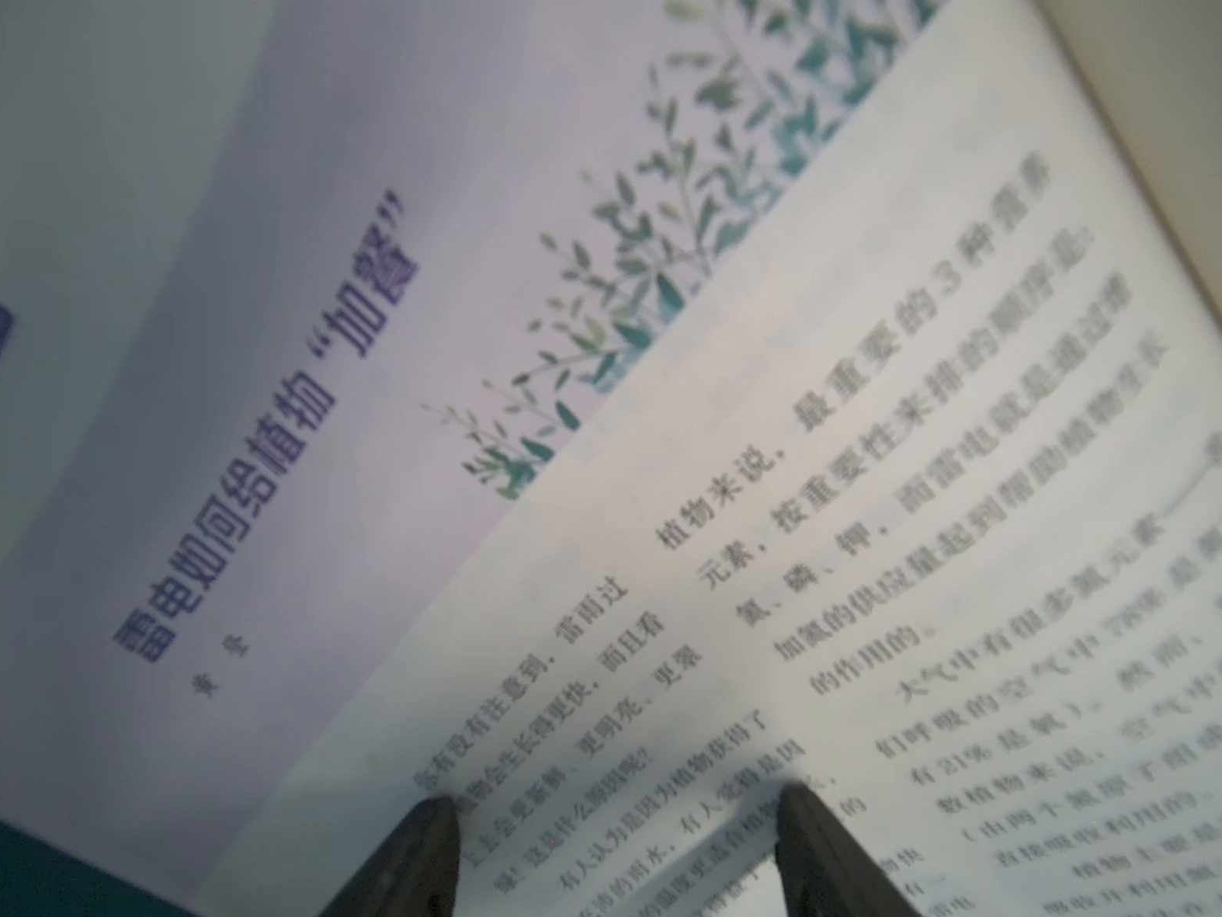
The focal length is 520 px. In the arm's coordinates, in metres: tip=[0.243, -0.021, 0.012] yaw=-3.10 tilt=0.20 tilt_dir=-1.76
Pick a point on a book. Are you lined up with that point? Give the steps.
Book: at (880, 515)
Spot straight below the gripper: (623, 776)
Offset right in the image ≈ 0.036 m
Offset up in the image ≈ 0.051 m
Image right, in the arm's axes = (cos(yaw), sin(yaw)) = (cos(-3.10), sin(-3.10)) = (-0.999, -0.042)
Image up, in the arm's axes = (-sin(yaw), cos(yaw)) = (0.042, -0.999)
Move = offset right · image right + offset up · image up = 0.036 · (-0.999, -0.042) + 0.051 · (0.042, -0.999) = (-0.034, -0.052) m
Target = tip + move = (0.243, -0.021) + (-0.034, -0.052) = (0.209, -0.073) m
Distance to move = √((-0.034)² + (-0.052)²) = 0.062 m
Lined up (within 0.02 m)? 0.062 ≥ 0.02, so no
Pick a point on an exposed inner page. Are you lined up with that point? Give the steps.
Exposed inner page: at (927, 551)
Spot straight below the gripper: (623, 776)
Offset right in the image ≈ 0.043 m
Offset up in the image ≈ 0.045 m
Image right, in the arm's axes = (cos(yaw), sin(yaw)) = (cos(-3.10), sin(-3.10)) = (-0.999, -0.042)
Image up, in the arm's axes = (-sin(yaw), cos(yaw)) = (0.042, -0.999)
Move = offset right · image right + offset up · image up = 0.043 · (-0.999, -0.042) + 0.045 · (0.042, -0.999) = (-0.041, -0.047) m
Target = tip + move = (0.243, -0.021) + (-0.041, -0.047) = (0.202, -0.068) m
Distance to move = √((-0.041)² + (-0.047)²) = 0.062 m
Lined up (within 0.02 m)? 0.062 ≥ 0.02, so no
